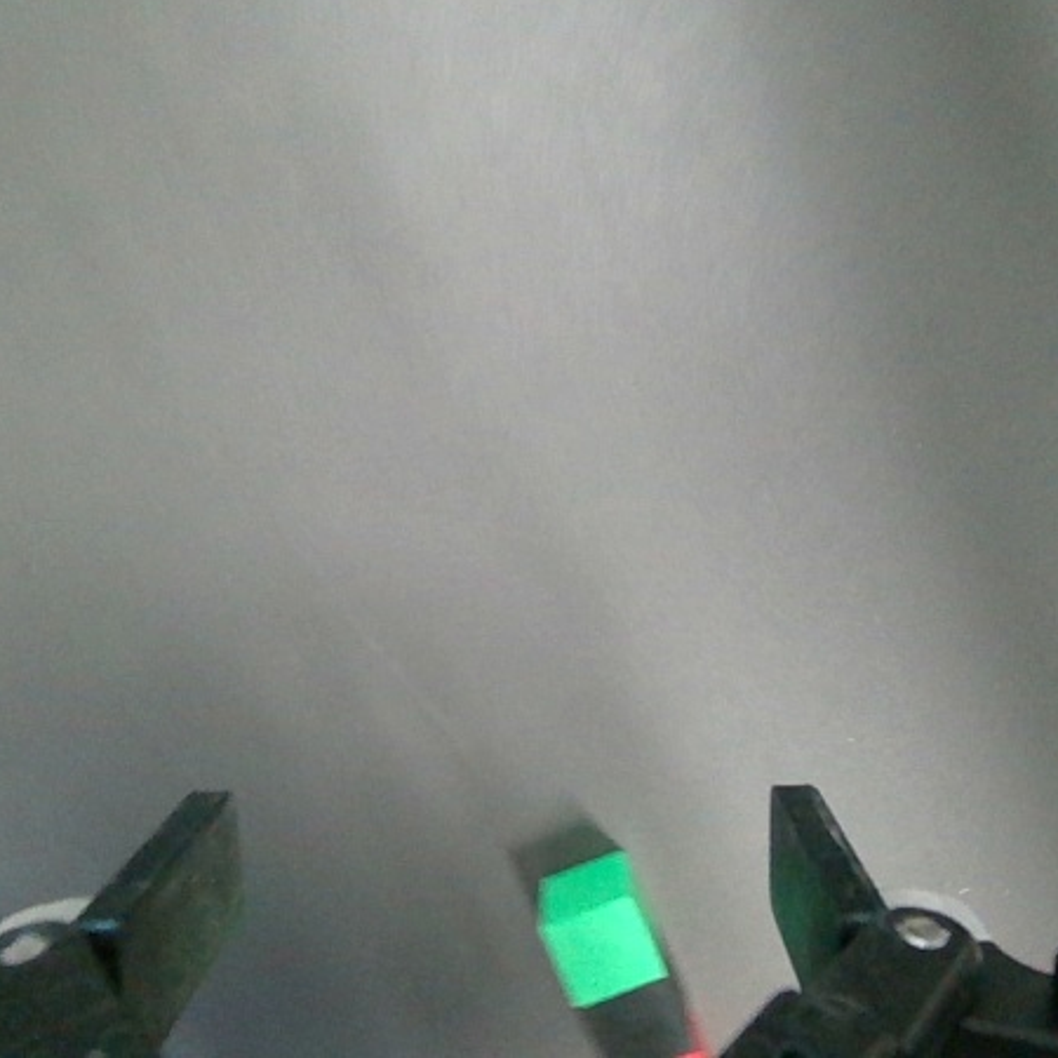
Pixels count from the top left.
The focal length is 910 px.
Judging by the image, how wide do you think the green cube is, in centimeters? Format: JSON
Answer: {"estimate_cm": 3.8}
